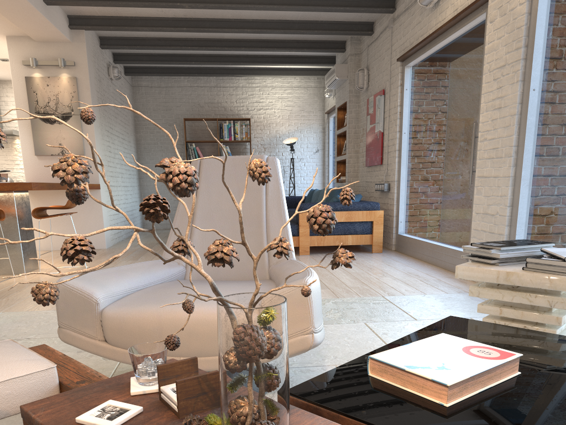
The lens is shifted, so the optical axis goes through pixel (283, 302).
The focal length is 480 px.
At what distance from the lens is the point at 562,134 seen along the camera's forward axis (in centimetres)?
321

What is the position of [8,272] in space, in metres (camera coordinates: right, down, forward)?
(-2.83, -0.31, 4.97)

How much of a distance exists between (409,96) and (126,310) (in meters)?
5.19

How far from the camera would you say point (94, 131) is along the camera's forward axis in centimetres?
667

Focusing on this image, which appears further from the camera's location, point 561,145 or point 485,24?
point 485,24

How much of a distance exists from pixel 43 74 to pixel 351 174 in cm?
460

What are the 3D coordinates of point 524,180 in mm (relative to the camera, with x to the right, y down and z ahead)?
(1796, -907, 3578)

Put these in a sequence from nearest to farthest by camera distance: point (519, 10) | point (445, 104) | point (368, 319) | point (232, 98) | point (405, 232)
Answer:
point (368, 319) → point (519, 10) → point (445, 104) → point (405, 232) → point (232, 98)

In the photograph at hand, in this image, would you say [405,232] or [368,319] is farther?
[405,232]

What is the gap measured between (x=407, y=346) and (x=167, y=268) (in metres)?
1.32

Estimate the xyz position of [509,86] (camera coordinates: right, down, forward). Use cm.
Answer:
(170, -162, 361)

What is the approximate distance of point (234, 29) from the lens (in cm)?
649

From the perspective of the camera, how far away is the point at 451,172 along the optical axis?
4.79 meters

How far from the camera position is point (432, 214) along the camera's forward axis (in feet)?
17.3

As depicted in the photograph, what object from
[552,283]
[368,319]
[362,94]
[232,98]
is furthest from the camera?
[232,98]

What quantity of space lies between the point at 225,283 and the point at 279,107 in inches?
348

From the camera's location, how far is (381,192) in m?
6.69

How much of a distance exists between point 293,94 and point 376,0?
4.32m

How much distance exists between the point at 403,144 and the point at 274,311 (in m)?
5.74

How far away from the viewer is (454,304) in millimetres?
3482

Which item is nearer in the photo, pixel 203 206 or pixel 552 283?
pixel 552 283

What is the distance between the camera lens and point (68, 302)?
1.80 metres

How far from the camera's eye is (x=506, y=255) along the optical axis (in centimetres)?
204
